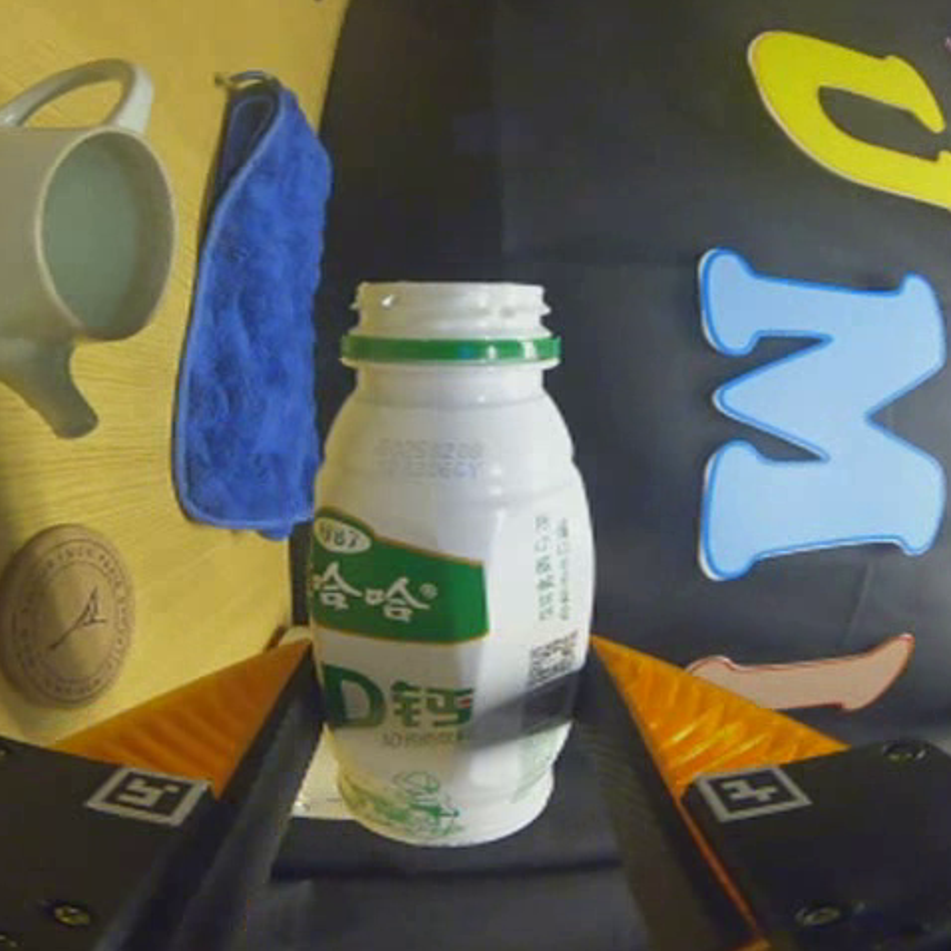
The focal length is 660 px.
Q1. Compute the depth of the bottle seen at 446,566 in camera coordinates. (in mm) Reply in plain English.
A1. The range from the camera to the bottle seen at 446,566 is 106 mm.

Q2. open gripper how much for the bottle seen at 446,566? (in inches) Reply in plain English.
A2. In reality, the bottle seen at 446,566 is 2.1 in wide.

